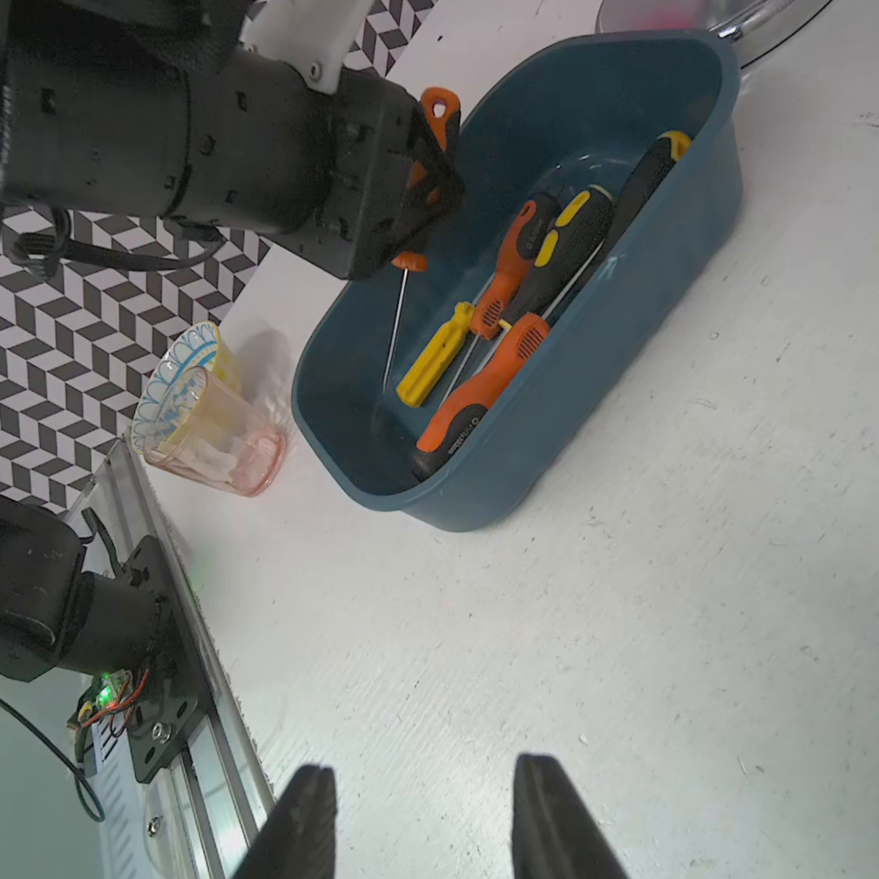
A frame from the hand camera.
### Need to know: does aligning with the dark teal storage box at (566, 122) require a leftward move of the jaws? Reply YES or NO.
NO.

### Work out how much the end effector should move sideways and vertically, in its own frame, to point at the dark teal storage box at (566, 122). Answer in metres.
Right: 0.098 m / up: 0.093 m.

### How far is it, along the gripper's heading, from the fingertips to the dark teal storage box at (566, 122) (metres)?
0.319 m.

